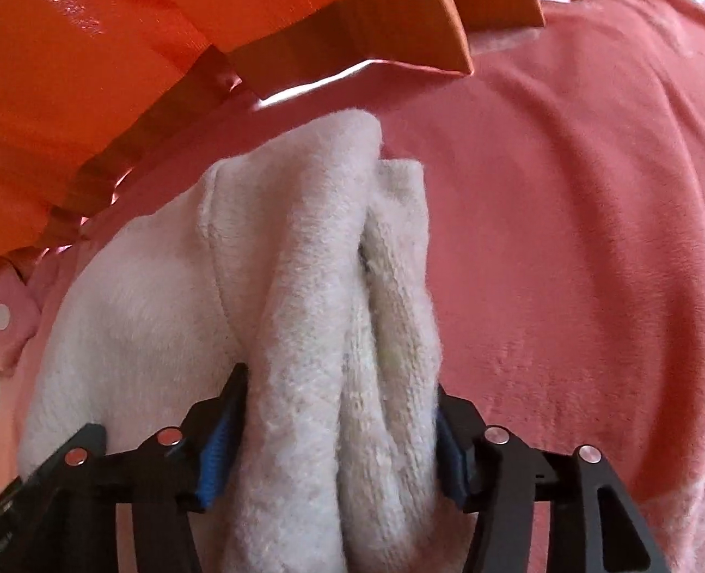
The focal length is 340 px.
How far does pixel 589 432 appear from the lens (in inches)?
3.24

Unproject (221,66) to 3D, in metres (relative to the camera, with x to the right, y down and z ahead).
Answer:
(-0.142, -0.246, 0.293)

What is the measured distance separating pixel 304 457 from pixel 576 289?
0.363 feet

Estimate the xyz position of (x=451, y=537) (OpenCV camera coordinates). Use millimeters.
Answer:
(30, 73, 74)

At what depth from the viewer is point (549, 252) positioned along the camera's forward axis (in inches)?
4.68

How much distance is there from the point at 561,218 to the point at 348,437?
0.12 m

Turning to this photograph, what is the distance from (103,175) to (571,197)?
0.52 meters

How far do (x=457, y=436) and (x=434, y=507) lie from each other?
2.3cm

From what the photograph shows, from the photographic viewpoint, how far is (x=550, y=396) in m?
0.10

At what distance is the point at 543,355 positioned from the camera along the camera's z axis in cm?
10.4

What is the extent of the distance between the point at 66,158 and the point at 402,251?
475 millimetres

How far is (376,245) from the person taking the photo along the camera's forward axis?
0.11 metres

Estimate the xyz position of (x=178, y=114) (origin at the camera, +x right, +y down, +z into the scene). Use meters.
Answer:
(-0.204, -0.206, 0.320)

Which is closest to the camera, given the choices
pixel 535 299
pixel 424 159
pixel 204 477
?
pixel 204 477

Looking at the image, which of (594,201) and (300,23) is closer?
(594,201)

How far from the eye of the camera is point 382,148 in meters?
0.18

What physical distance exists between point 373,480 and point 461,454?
2.4 centimetres

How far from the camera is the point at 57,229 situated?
372mm

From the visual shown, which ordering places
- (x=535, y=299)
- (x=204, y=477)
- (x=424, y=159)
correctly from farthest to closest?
1. (x=424, y=159)
2. (x=535, y=299)
3. (x=204, y=477)

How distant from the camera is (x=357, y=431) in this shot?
83 millimetres

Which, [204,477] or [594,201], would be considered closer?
[204,477]

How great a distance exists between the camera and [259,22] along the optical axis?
222 millimetres

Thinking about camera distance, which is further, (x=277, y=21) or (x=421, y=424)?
(x=277, y=21)
